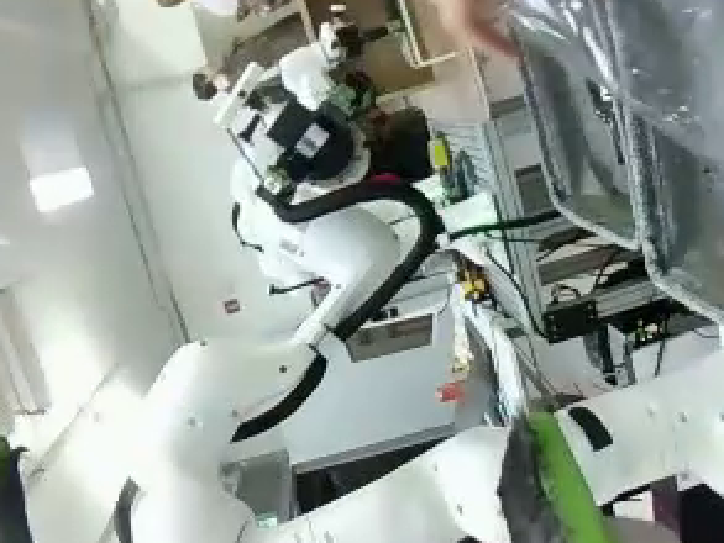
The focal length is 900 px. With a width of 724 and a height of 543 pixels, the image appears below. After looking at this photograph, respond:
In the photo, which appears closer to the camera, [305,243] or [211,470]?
[211,470]

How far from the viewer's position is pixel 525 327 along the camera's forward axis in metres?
2.347

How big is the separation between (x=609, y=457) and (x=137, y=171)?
4.856 m

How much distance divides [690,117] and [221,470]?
1.674 ft

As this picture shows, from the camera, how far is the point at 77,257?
414.0 cm

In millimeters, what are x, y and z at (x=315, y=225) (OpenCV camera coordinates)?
(-48, -47, 922)

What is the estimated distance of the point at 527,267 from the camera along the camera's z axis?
2.268 meters

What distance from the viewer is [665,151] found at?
22.94 inches

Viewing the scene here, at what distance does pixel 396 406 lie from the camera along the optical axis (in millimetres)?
4922

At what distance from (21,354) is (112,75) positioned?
8.255 feet

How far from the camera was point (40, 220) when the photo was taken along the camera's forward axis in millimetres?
3819

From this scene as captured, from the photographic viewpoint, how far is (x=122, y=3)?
203.14 inches

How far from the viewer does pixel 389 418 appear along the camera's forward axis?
4942 millimetres

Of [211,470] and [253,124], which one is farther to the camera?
[253,124]

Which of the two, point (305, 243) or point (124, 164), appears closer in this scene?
point (305, 243)

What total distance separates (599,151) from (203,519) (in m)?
0.516

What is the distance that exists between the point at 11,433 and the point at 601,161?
8.770 ft

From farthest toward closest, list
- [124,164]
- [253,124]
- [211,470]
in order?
[124,164], [253,124], [211,470]

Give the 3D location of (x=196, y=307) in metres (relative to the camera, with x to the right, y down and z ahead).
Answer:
(-1.048, 0.233, 5.620)

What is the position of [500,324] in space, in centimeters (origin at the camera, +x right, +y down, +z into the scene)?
(37.8, 14.6, 241.6)

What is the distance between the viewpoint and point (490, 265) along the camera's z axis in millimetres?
2357

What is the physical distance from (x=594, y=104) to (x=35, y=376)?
115.96 inches

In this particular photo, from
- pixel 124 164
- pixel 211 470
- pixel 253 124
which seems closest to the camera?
pixel 211 470
